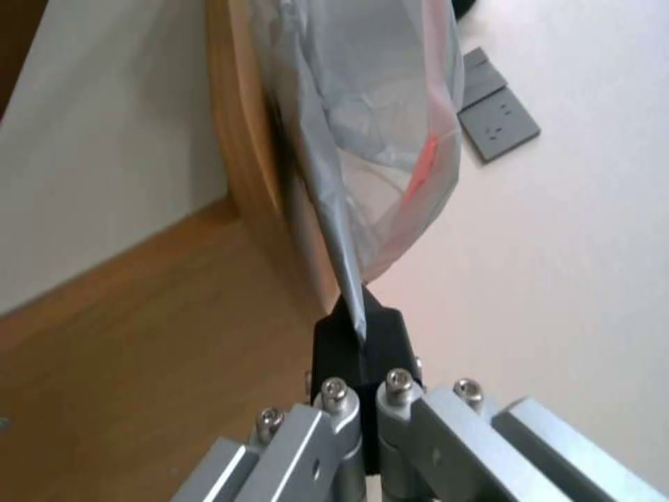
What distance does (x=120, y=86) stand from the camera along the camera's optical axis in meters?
0.177

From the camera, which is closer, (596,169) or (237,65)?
(237,65)

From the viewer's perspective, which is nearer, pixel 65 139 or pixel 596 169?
pixel 65 139

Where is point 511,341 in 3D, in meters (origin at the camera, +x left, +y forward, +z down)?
(-0.206, 0.393, 0.075)

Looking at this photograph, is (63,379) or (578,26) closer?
(63,379)

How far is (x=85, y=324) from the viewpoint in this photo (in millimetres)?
132

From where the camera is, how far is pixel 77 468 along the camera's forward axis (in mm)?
211

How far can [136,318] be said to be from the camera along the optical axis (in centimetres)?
13.7

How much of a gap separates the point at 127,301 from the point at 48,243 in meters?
0.048

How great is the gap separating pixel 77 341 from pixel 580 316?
45.8 centimetres

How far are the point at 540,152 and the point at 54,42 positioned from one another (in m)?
0.546

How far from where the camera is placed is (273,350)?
181 millimetres

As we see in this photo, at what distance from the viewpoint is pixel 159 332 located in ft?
0.477

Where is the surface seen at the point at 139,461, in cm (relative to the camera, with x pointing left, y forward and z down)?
(13.3, 23.0, 10.5)

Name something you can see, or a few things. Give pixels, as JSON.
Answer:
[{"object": "garbage bag", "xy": [362, 118]}]

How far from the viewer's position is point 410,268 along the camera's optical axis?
1.513 feet

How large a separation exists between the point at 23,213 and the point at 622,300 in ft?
1.718

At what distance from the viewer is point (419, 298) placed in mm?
441
